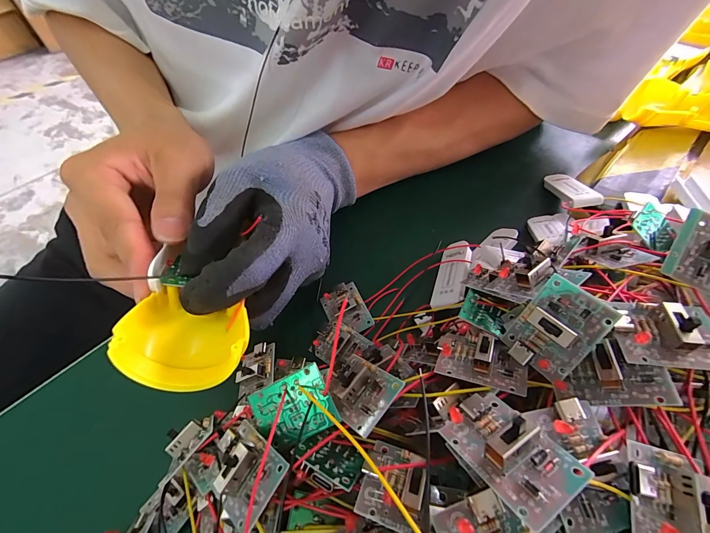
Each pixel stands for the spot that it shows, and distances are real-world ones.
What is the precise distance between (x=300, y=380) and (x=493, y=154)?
27.6 cm

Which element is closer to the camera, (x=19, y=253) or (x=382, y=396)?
(x=382, y=396)

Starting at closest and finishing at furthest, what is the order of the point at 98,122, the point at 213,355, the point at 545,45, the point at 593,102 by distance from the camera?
the point at 213,355 < the point at 545,45 < the point at 593,102 < the point at 98,122

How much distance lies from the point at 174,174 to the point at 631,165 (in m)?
0.341

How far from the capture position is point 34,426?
0.628 feet

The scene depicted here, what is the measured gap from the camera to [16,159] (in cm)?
150.6

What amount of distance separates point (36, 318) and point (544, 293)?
0.477m

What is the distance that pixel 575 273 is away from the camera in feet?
0.465

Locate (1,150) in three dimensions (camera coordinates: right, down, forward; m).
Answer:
(-1.659, -0.543, 1.548)

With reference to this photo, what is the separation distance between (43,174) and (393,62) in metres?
1.901

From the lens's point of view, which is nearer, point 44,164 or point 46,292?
point 46,292

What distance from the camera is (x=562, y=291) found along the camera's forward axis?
126 millimetres

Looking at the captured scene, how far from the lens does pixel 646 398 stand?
0.110 metres

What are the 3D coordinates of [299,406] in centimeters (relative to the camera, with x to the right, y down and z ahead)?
(-2.3, 5.8, 13.7)

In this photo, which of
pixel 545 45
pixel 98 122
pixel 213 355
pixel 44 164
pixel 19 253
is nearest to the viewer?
pixel 213 355

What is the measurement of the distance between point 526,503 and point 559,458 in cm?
1.7

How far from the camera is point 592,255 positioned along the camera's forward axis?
6.41 inches

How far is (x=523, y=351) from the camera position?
13.2 cm

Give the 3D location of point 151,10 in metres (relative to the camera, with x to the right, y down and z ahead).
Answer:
(-0.136, -0.171, 0.221)

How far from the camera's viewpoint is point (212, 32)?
216 mm

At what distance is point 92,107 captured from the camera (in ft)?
5.703

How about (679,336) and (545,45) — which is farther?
(545,45)

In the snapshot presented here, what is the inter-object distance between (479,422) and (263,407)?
87 mm
